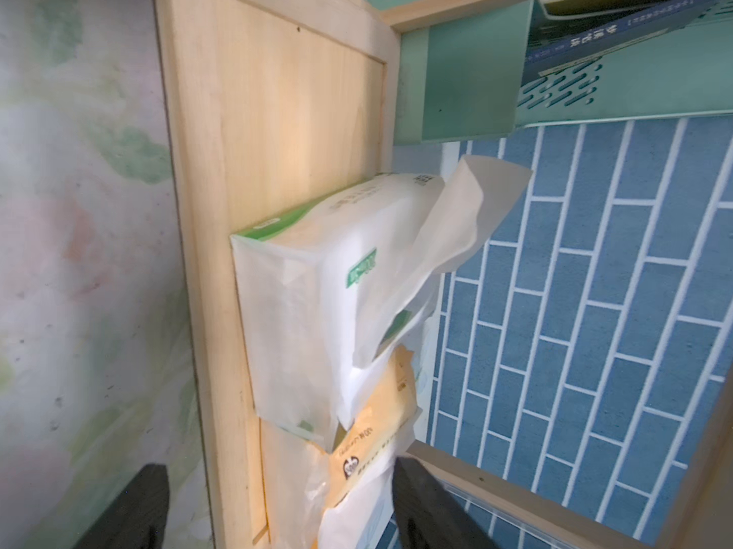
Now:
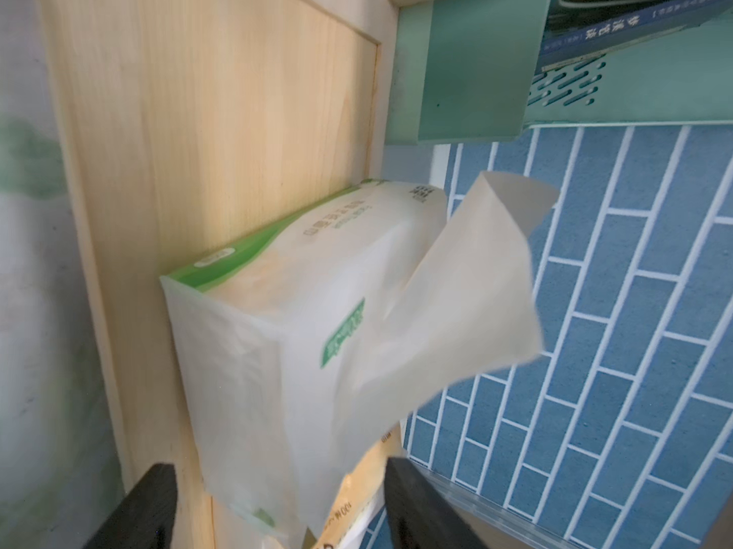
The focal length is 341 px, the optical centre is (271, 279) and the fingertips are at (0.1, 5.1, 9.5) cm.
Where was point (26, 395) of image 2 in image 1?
[136, 322]
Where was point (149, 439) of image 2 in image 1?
[219, 360]
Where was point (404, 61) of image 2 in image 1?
[407, 76]
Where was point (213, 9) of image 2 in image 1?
[263, 50]
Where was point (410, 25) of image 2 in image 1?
[411, 47]
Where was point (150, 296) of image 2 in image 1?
[224, 251]
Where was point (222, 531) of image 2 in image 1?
[269, 449]
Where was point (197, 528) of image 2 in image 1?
[249, 445]
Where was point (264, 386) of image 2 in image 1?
[307, 302]
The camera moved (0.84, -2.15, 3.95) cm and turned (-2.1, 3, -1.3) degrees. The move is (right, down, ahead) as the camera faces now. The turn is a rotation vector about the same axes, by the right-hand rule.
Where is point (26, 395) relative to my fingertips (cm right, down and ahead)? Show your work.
Match in image 1: (136, 322)
Lens distortion: small
Corrected for the turn = (136, 322) rotated by (2.1, -3, 1.3) degrees = (115, 307)
Disparity in x = 115 - 26 = 89 px
Pixels from centre = 115 - 271 = -156 px
Depth = (focal length * move right - pixels from centre * move ahead) / disparity = (341 * 0.84 - (-156) * 3.95) / 89 = (286.44 - (-616.2)) / 89 = 902.64 / 89 = 10.1 cm
Right of the camera ~ -7.3 cm
Down from the camera ~ 3.2 cm
From the fingertips = (right, down, depth) - fingertips = (-7.3, 3.2, 10.1) - (0.1, 5.1, 9.5) = (-7.4, -1.9, 0.6) cm
Is that point where the fingertips would close? no
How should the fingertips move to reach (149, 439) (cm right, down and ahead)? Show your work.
Match in image 1: (219, 360)
Lens distortion: small
Corrected for the turn = (219, 360) rotated by (2.1, -3, 1.3) degrees = (199, 346)
Disparity in y = 346 - 439 = -93 px
Pixels from centre = 346 - 279 = 67 px
Depth = (focal length * move down - pixels from centre * move ahead) / disparity = (341 * (-2.15) - 67 * 3.95) / (-93) = (-733.15 - 264.65) / (-93) = -997.8 / (-93) = 10.7 cm
Right of the camera ~ -3.8 cm
Down from the camera ~ 4.7 cm
From the fingertips = (right, down, depth) - fingertips = (-3.8, 4.7, 10.7) - (0.1, 5.1, 9.5) = (-3.9, -0.4, 1.2) cm
Is that point where the fingertips would close? maybe
